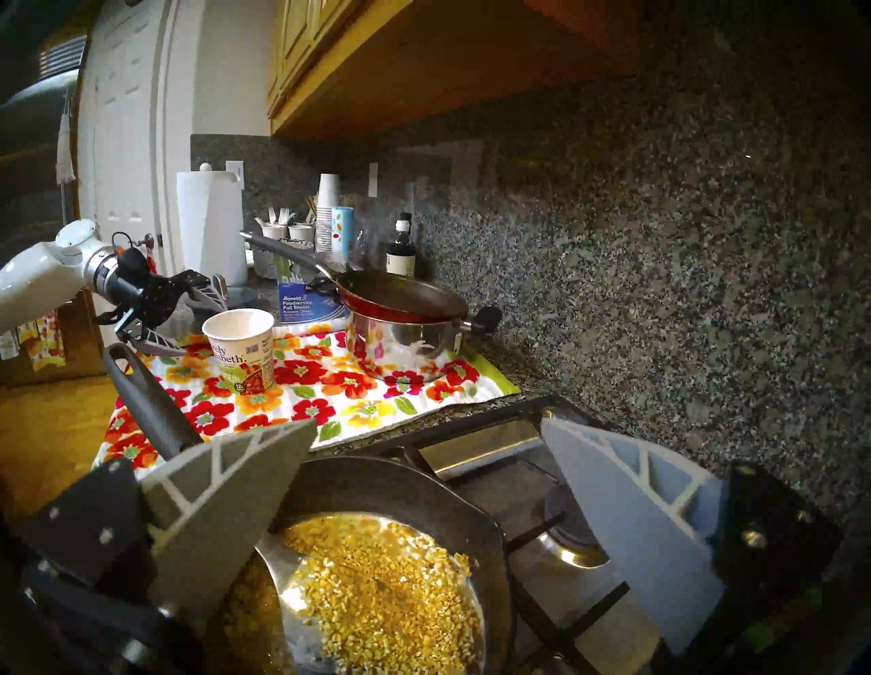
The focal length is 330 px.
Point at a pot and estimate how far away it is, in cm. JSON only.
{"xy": [385, 348], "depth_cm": 46.6}
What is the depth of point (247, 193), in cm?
128.3
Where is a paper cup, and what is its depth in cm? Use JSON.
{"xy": [249, 355], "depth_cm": 40.5}
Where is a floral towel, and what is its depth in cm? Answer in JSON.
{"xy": [322, 383], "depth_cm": 47.6}
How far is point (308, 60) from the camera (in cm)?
57.3
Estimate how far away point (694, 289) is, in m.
0.339
